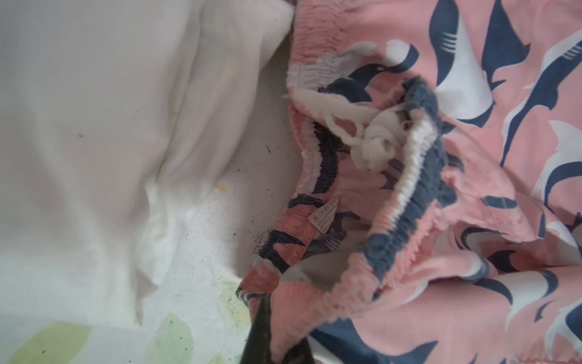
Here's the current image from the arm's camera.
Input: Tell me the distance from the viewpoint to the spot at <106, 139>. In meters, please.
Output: 0.10 m.
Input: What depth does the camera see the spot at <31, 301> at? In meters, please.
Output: 0.09 m.
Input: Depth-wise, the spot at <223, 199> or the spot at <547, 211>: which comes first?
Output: The spot at <223, 199>.
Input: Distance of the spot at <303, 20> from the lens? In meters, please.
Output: 0.12 m.
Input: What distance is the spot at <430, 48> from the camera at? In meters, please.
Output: 0.14 m.
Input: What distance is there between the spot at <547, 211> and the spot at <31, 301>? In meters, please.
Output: 0.35 m.
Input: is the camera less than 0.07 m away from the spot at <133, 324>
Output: Nope.
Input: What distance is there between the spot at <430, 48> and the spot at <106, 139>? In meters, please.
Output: 0.17 m.
